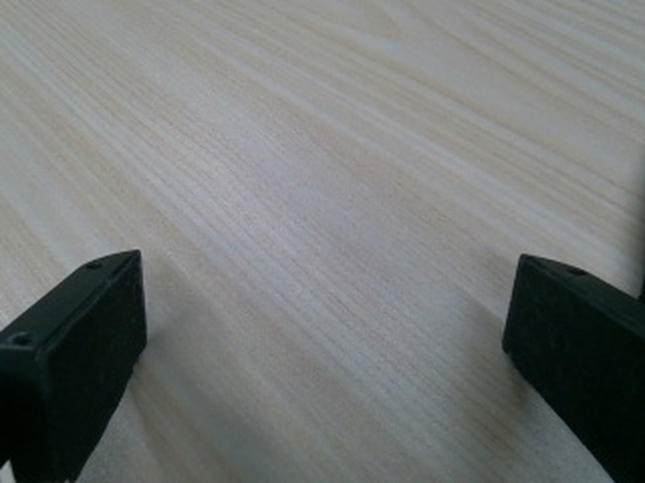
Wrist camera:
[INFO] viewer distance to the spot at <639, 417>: 0.066 m
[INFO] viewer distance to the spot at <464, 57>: 0.154 m
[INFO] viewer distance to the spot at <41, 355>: 0.050 m
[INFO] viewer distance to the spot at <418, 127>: 0.137 m
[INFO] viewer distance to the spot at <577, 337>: 0.077 m
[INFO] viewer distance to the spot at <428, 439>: 0.096 m
